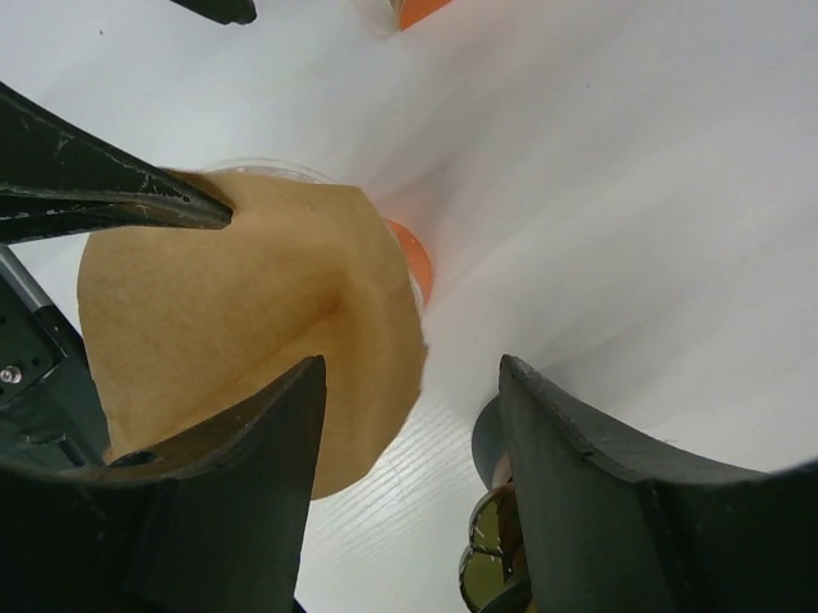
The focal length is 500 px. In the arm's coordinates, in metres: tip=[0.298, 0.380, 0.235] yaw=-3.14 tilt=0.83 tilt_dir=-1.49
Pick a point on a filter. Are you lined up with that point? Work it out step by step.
Filter: at (243, 332)
Going straight down, the gripper lands at: (415, 358)
Offset right in the picture ≈ -0.059 m
Offset up in the picture ≈ 0.008 m
Picture right, in the arm's axes = (cos(yaw), sin(yaw)) = (cos(-3.14), sin(-3.14)) = (-1.000, -0.002)
Picture up, in the arm's axes = (-sin(yaw), cos(yaw)) = (0.002, -1.000)
Move = offset right * picture right + offset up * picture up = -0.059 * (-1.000, -0.002) + 0.008 * (0.002, -1.000) = (0.059, -0.008) m
New position = tip + move = (0.298, 0.380) + (0.059, -0.008) = (0.357, 0.372) m
Distance to move = sqrt(0.059^2 + (-0.008)^2) = 0.060 m
Lined up (within 0.02 m)? 0.060 >= 0.02, so no
